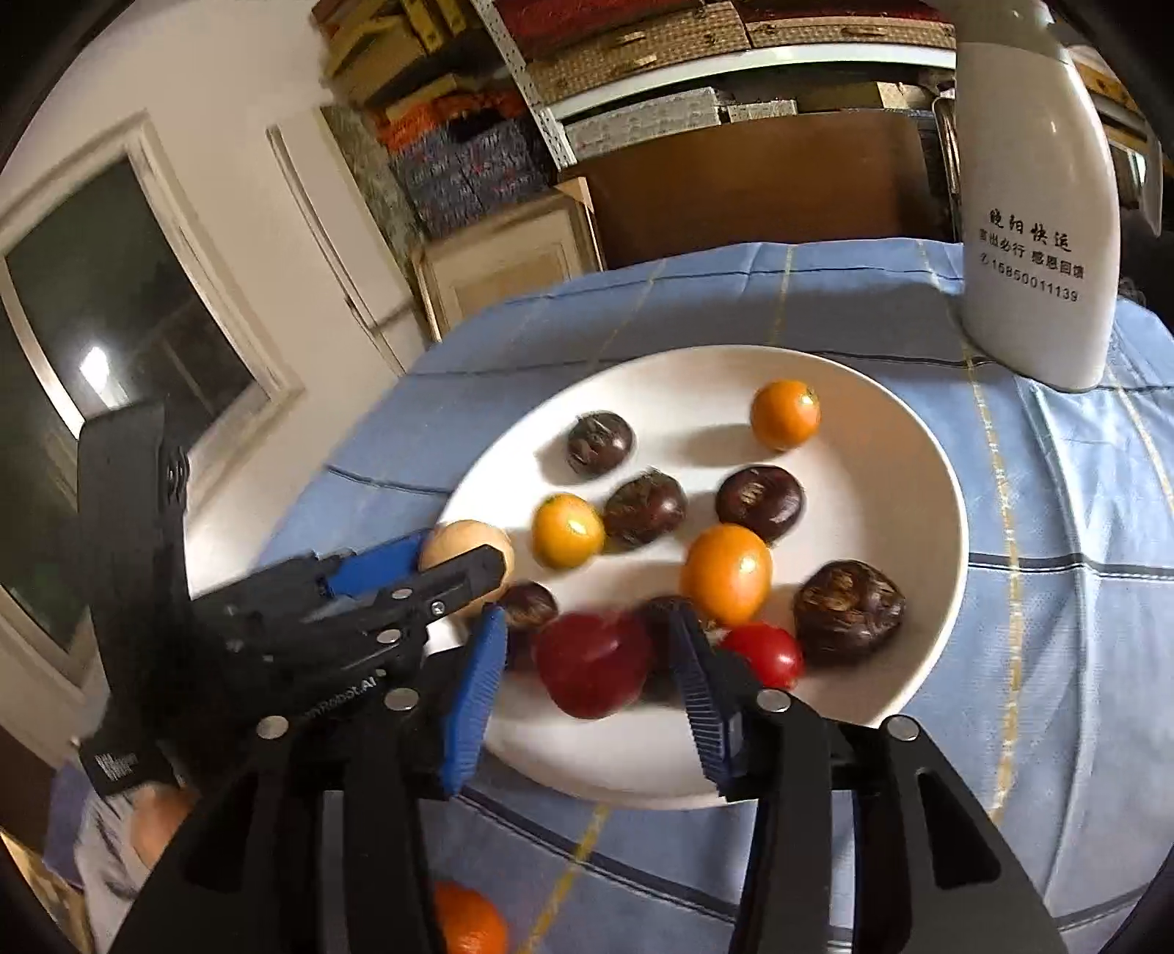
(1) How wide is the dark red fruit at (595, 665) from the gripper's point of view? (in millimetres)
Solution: 39mm
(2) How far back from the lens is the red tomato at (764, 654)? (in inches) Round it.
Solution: 5in
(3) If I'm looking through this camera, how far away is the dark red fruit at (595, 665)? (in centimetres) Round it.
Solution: 14cm
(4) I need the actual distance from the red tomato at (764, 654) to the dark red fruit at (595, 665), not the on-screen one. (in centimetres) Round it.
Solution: 6cm
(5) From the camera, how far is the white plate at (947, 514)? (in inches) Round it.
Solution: 5in
